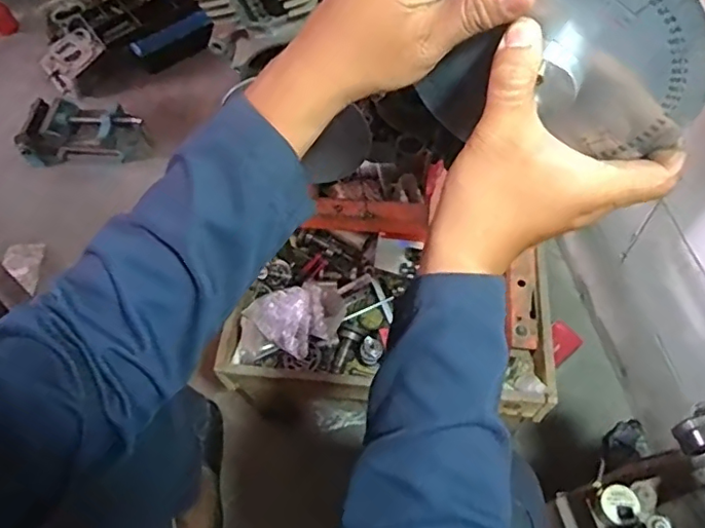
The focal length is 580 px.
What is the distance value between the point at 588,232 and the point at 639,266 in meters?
0.184

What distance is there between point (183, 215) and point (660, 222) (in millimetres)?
830

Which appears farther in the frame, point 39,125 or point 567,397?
point 39,125

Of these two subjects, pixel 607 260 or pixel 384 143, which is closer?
pixel 384 143

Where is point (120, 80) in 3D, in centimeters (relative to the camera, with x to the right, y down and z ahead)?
(-73.2, -57.9, 181.8)

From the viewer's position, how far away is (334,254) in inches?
41.61

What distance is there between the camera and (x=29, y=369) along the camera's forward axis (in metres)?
0.357

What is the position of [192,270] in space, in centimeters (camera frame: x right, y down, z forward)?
(-10.0, 0.4, 36.1)

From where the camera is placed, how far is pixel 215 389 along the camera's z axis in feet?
4.087

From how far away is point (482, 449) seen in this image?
0.333 metres

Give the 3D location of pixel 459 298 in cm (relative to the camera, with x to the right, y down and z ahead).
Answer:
(6.1, 2.0, 32.9)

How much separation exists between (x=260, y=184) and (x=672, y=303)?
842 millimetres

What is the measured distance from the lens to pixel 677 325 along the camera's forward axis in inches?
37.24

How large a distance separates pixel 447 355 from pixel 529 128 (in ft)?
0.429

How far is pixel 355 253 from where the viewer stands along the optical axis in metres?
1.049

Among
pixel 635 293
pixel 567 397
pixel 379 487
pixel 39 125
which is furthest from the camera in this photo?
pixel 39 125

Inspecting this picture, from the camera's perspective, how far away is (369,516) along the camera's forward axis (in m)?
0.341

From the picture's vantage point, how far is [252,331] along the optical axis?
96.5 centimetres

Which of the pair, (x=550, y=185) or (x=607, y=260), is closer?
(x=550, y=185)

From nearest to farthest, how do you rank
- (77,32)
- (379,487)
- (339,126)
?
(379,487) → (339,126) → (77,32)

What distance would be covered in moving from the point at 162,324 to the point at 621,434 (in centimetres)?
103.8

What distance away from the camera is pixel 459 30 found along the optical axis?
29.9cm

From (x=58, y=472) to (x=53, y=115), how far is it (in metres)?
1.485
